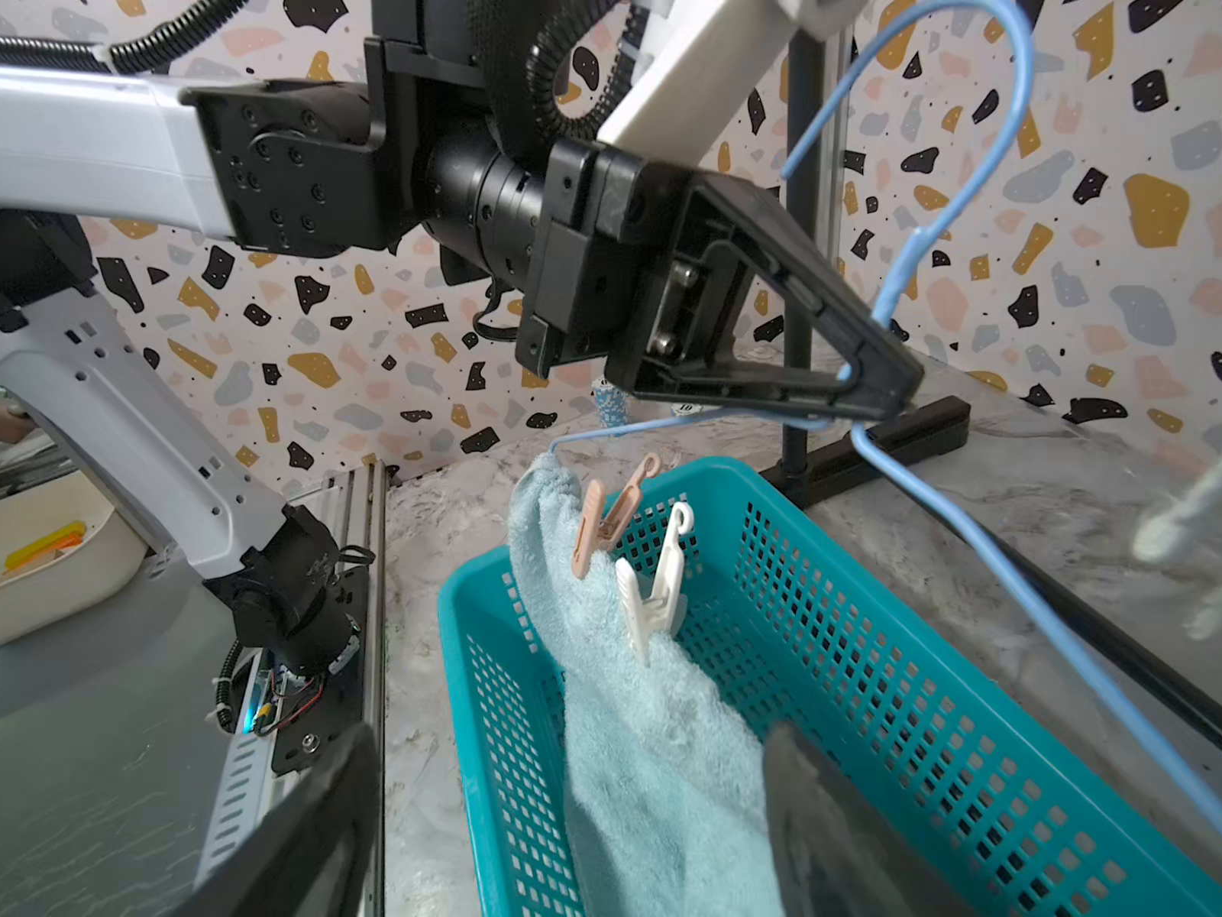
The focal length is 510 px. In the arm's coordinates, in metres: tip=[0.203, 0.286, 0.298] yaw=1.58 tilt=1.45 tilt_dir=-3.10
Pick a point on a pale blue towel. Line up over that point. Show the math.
Pale blue towel: pixel (667, 791)
Where the gripper would land: below the image
Error right in the image: about 0.010 m
Error up in the image: about 0.098 m
Image right, in the arm's axes = (cos(yaw), sin(yaw)) = (cos(1.58), sin(1.58)) = (-0.009, 1.000)
Image up, in the arm's axes = (-sin(yaw), cos(yaw)) = (-1.000, -0.009)
Move = error right * image right + error up * image up = 0.010 * (-0.009, 1.000) + 0.098 * (-1.000, -0.009) = (-0.098, 0.009) m
Goal = tip + move = (0.203, 0.286) + (-0.098, 0.009) = (0.105, 0.295) m
Distance to move = sqrt((-0.098)^2 + 0.009^2) = 0.098 m
Lined up already (within 0.02 m)? 0.098 >= 0.02, so no
